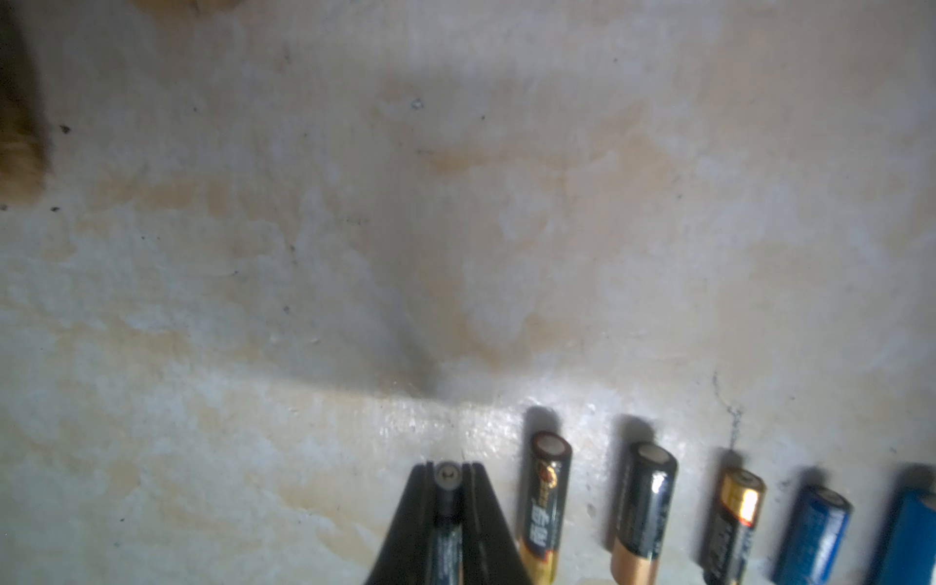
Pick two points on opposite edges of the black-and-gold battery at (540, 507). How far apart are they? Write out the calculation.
True span ~ 1.3 cm
Opposite edges: (524, 506), (563, 510)
Apparent span = sqrt((563 - 524)**2 + (510 - 506)**2) = 39 px
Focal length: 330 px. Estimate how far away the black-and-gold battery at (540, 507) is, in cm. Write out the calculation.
Depth = focal length * true span / apparent span = 330 * 1.3 / 39 = 11.0 cm
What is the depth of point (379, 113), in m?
0.099
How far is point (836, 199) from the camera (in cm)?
9.4
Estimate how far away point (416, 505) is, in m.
0.076
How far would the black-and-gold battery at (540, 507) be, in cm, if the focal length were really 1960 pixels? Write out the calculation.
Depth = focal length * true span / apparent span = 1960 * 1.3 / 39 = 65.3 cm
